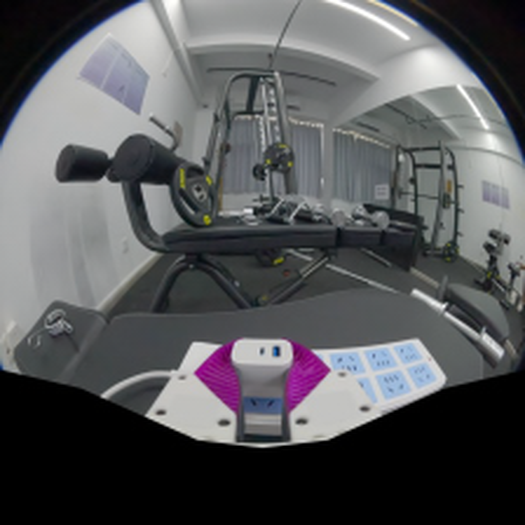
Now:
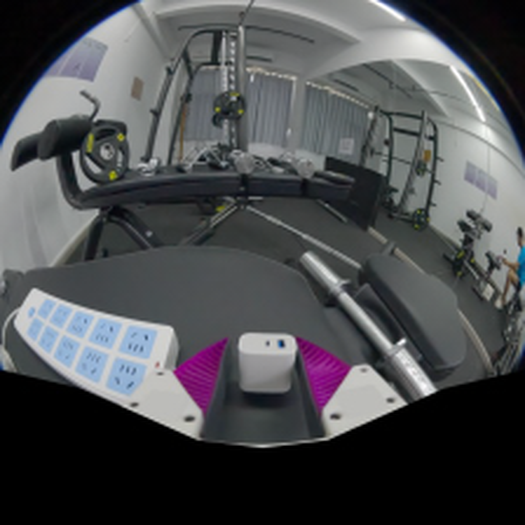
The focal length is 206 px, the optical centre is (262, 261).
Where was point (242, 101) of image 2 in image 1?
[290, 153]
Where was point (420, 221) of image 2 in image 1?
[451, 253]
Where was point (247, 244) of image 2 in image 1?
[312, 294]
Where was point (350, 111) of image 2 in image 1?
[374, 153]
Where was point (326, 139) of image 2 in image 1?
[357, 186]
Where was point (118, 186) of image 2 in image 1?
[222, 231]
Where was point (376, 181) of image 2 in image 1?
[414, 223]
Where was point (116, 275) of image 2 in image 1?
[315, 316]
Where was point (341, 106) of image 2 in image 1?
[366, 150]
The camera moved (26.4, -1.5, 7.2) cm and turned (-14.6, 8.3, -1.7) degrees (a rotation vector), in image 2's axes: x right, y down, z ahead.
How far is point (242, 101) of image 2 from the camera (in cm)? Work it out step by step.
Match in image 1: (290, 153)
Lens distortion: too large to triangulate
Estimated depth ≈ 146.7 cm
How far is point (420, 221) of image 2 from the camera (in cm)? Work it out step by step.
Match in image 1: (451, 253)
Lens distortion: too large to triangulate
Estimated depth ≈ 271.8 cm
